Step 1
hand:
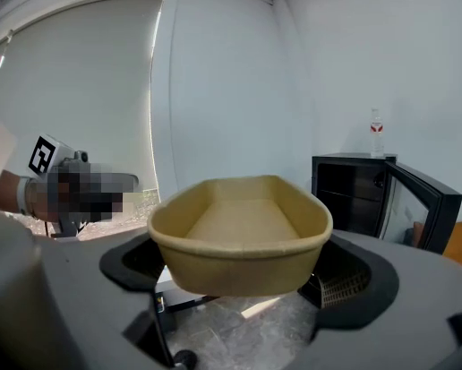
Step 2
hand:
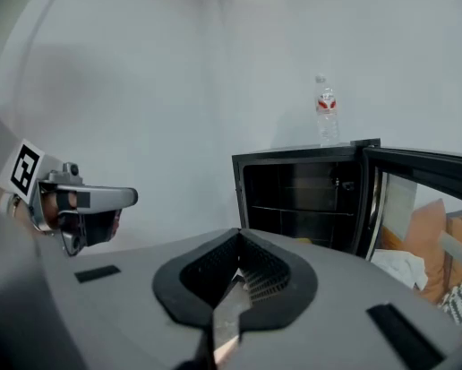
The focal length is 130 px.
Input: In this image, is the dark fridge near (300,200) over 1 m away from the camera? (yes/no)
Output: No.
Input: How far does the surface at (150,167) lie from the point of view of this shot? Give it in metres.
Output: 0.517
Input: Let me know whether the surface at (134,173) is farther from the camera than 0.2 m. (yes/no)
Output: Yes.
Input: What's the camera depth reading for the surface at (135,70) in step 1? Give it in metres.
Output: 0.587
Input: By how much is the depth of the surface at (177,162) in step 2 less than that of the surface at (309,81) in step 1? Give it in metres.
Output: 0.120
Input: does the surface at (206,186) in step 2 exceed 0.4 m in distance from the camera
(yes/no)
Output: Yes.
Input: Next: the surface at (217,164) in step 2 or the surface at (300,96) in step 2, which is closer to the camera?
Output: surface at (300,96) in step 2
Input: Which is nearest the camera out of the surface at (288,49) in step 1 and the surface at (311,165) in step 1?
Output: surface at (311,165) in step 1
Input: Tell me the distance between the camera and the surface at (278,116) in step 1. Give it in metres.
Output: 0.855
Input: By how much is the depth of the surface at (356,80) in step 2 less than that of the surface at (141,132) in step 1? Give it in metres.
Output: 0.377
